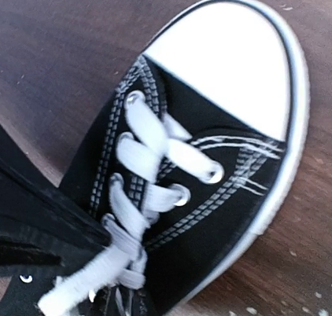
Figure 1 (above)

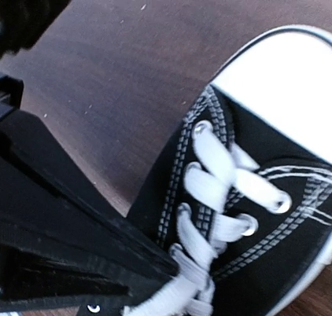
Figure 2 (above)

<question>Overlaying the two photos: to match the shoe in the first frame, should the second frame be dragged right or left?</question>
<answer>Left</answer>
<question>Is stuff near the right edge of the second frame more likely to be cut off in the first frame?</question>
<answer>No</answer>
